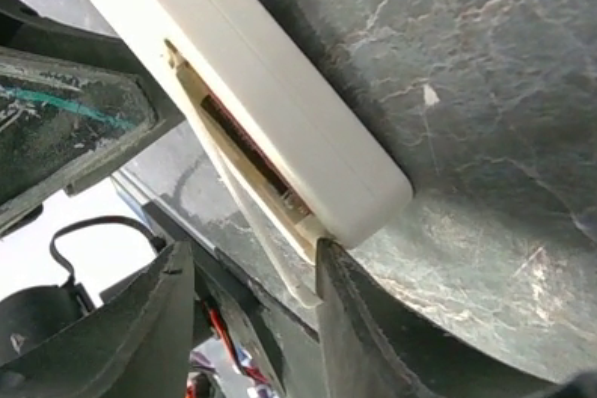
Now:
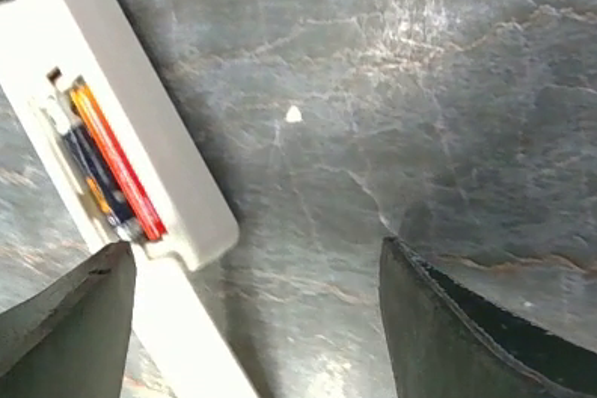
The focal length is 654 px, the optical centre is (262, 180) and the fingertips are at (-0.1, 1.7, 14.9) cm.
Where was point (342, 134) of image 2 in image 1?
[486, 111]
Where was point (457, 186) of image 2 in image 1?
out of view
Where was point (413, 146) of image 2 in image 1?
[571, 112]
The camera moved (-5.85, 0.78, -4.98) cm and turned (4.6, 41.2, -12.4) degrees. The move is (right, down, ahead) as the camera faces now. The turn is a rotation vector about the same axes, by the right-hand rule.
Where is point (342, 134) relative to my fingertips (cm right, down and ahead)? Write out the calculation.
Same point in image 1: (486, 111)
Lens distortion: small
Without the rotation = (486, 111) rotated by (-4.6, -41.2, 12.4) degrees = (2, 162)
Parallax in x = 2 − 342 = -340 px
Pixels from centre = 2 − 262 = -260 px
Depth = (focal length × move right − pixels from centre × move ahead) / parallax = (654 × (-5.85) − (-260) × (-4.98)) / (-340) = (-3825.9 − 1294.8) / (-340) = -5120.7 / (-340) = 15.1 cm
Right of the camera = (x − centre x) × depth / focal length = (342 − 262) × 15.1 / 654 = 1.8 cm
Down from the camera = (y − centre y) × depth / focal length = (134 − 180) × 15.1 / 654 = -1.1 cm
Offset = (right, down, depth) − fingertips = (1.8, -1.1, 15.1) − (-0.1, 1.7, 14.9) = (1.9, -2.8, 0.2) cm
Between the fingers? no
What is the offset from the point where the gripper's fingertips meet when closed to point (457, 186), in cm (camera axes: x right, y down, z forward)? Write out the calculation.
Same point in image 1: out of view, so can't triangulate
Estimated depth ≈ 14.0 cm
Right of the camera = (x − centre x) × depth / focal length = (457 − 262) × 14.0 / 654 = 4.2 cm
Down from the camera = (y − centre y) × depth / focal length = (186 − 180) × 14.0 / 654 = 0.1 cm
Offset = (right, down, depth) − fingertips = (4.2, 0.1, 14.0) − (-0.1, 1.7, 14.9) = (4.3, -1.6, -0.9) cm
Between the fingers? maybe
